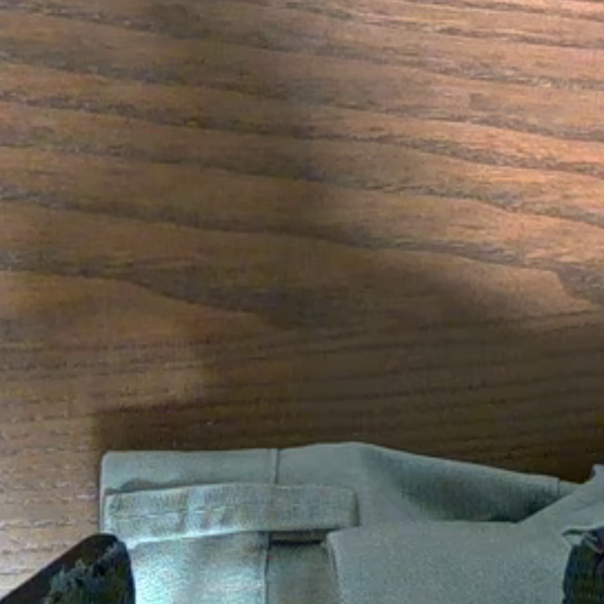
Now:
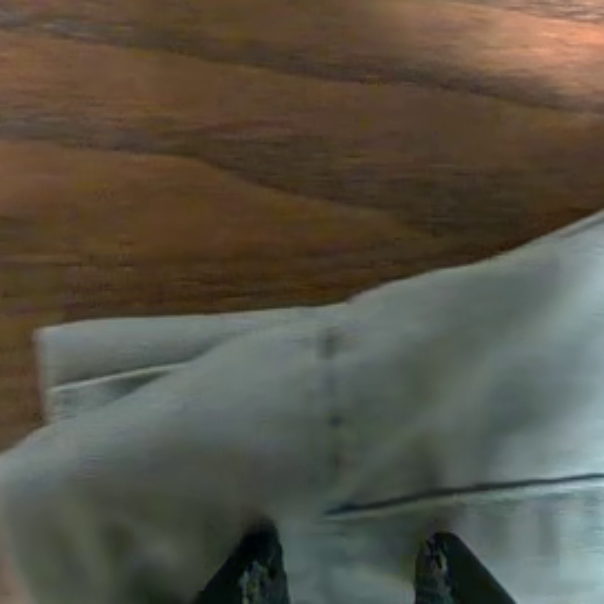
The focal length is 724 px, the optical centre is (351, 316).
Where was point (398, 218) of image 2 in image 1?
[262, 318]
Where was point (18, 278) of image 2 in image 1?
[8, 358]
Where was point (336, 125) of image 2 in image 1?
[220, 259]
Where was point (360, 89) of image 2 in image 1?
[237, 236]
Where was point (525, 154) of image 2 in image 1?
[347, 275]
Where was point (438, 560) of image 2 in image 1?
on the gripper
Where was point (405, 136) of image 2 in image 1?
[266, 265]
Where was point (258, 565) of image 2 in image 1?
on the gripper
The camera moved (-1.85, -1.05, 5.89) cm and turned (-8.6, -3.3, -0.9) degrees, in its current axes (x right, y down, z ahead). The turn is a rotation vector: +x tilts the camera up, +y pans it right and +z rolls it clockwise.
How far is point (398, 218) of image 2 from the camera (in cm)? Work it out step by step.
In image 1: (262, 318)
Lens distortion: small
With the camera's turn undone = (262, 318) rotated by (8.6, 3.3, 0.9) degrees = (304, 208)
Disparity in x = 304 - 398 = -94 px
Pixels from centre = 304 - 351 = -47 px
Depth = (focal length × move right - pixels from centre × move ahead) / disparity = (724 × (-1.85) - (-47) × 5.89) / (-94) = (-1339.4 - (-276.83)) / (-94) = -1062.57 / (-94) = 11.3 cm
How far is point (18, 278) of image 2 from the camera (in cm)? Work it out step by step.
In image 1: (8, 358)
Lens distortion: small
With the camera's turn undone = (8, 358) rotated by (8.6, 3.3, 0.9) degrees = (57, 244)
Disparity in x = 57 - 18 = 39 px
Pixels from centre = 57 - 351 = -294 px
Depth = (focal length × move right - pixels from centre × move ahead) / disparity = (724 × (-1.85) - (-294) × 5.89) / 39 = (-1339.4 - (-1731.66)) / 39 = 392.26 / 39 = 10.1 cm
